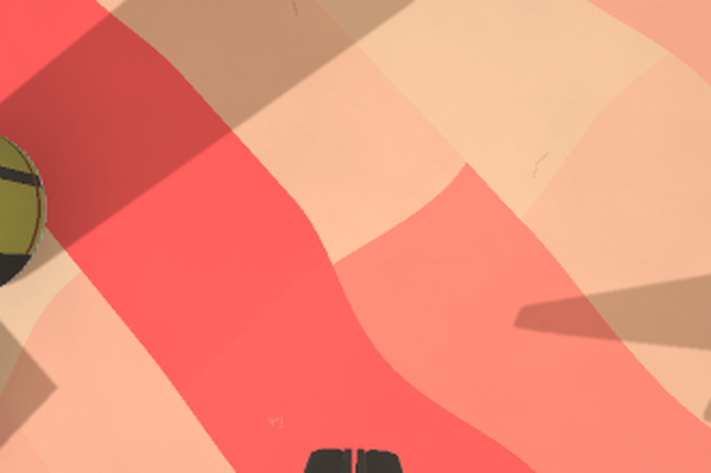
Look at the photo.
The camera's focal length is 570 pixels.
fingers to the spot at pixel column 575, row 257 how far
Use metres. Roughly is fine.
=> 0.08 metres
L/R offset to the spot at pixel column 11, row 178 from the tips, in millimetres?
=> left 102 millimetres
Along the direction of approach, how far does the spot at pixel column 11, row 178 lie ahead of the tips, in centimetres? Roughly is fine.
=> 7 centimetres
